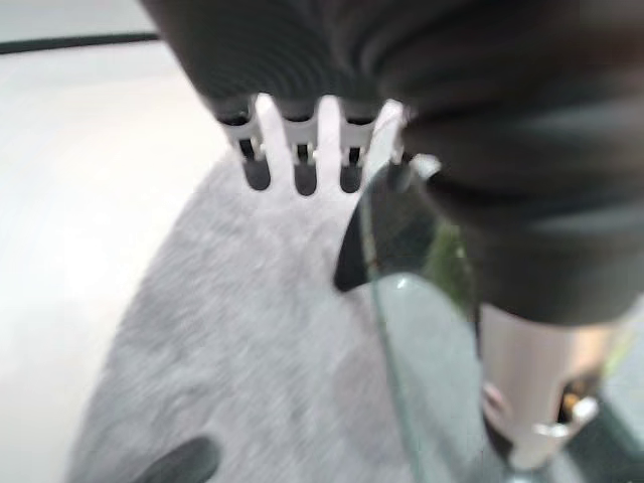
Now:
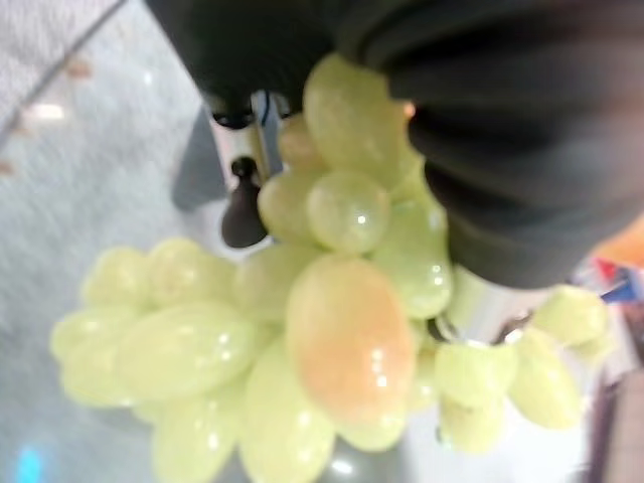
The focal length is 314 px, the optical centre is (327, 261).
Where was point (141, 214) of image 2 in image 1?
[334, 300]
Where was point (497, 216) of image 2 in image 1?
on the gripper
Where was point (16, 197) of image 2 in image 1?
[271, 317]
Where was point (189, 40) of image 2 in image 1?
on the gripper
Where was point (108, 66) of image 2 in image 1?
[276, 212]
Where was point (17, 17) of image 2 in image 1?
[220, 206]
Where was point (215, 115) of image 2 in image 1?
on the gripper
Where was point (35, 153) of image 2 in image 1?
[267, 285]
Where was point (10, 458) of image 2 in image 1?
out of view
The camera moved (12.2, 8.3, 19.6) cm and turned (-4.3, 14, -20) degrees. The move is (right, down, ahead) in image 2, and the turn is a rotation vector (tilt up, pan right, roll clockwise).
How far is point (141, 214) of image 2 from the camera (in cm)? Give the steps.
In image 1: (334, 300)
Lens distortion: small
Corrected for the turn = (334, 300) rotated by (4.3, -14, 20) degrees = (248, 264)
Disparity in x = 248 - 141 = 107 px
Pixels from centre = 248 - 327 = -79 px
Depth = (focal length * move right - pixels from centre * move ahead) / disparity = (314 * 12.2 - (-79) * 19.6) / 107 = (3830.8 - (-1548.4)) / 107 = 5379.2 / 107 = 50.3 cm
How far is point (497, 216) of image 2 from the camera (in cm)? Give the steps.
In image 1: it moves with the camera, so can't triangulate
Depth by eye ≈ 5.2 cm
